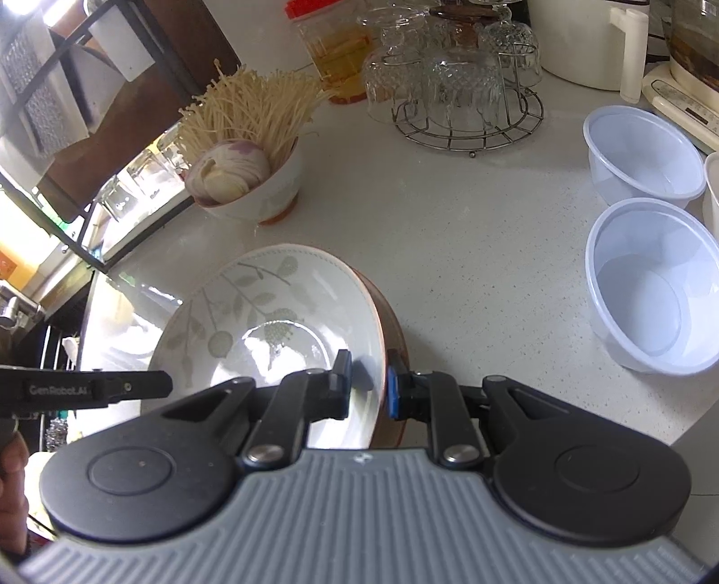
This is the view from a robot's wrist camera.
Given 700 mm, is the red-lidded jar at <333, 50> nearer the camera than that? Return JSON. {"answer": true}
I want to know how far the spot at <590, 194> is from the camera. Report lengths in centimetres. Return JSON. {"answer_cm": 22.8}
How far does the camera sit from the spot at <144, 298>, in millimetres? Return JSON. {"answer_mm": 341}
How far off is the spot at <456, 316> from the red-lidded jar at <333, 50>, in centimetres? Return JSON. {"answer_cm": 37.0}
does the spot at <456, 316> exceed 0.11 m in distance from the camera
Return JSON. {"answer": true}
